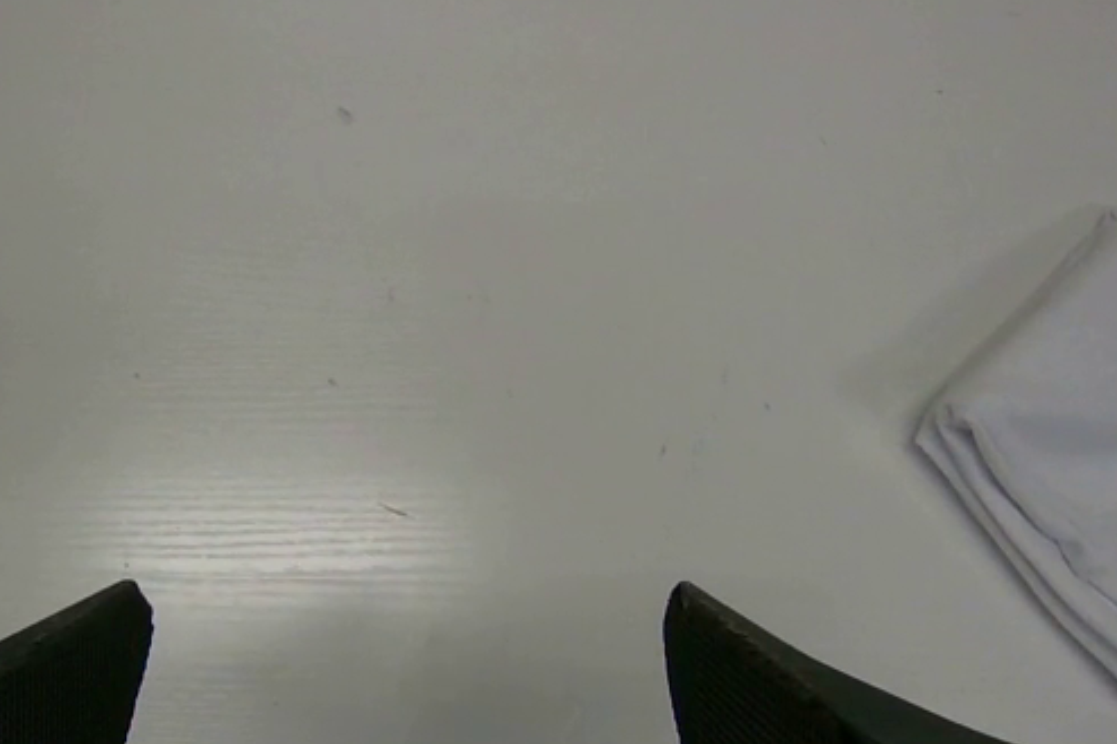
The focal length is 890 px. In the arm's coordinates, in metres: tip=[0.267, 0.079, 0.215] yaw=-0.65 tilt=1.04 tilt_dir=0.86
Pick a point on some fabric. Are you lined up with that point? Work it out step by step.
Fabric: pixel (1041, 433)
Going straight down, the gripper lands at: (373, 617)
Error right in the image ~ 0.291 m
Error up in the image ~ 0.082 m
Image right, in the arm's axes = (cos(yaw), sin(yaw)) = (cos(-0.65), sin(-0.65)) = (0.796, -0.605)
Image up, in the arm's axes = (-sin(yaw), cos(yaw)) = (0.605, 0.796)
Move = error right * image right + error up * image up = 0.291 * (0.796, -0.605) + 0.082 * (0.605, 0.796) = (0.281, -0.111) m
Goal = tip + move = (0.267, 0.079) + (0.281, -0.111) = (0.548, -0.032) m
Distance to move = sqrt(0.281**2 + (-0.111)**2) = 0.302 m
Lined up (within 0.02 m)? 0.302 >= 0.02, so no
